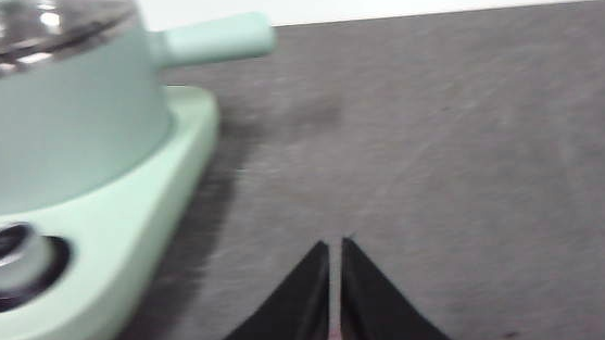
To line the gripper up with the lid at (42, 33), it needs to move 16 centimeters left.
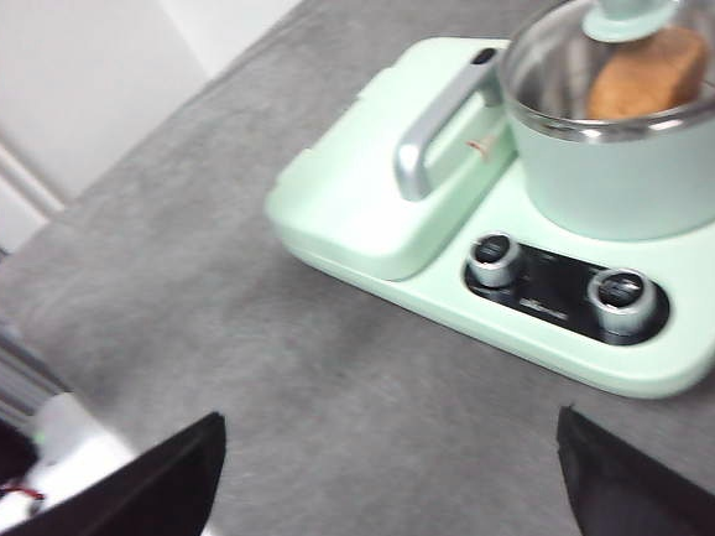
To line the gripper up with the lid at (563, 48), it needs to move 11 centimeters right.
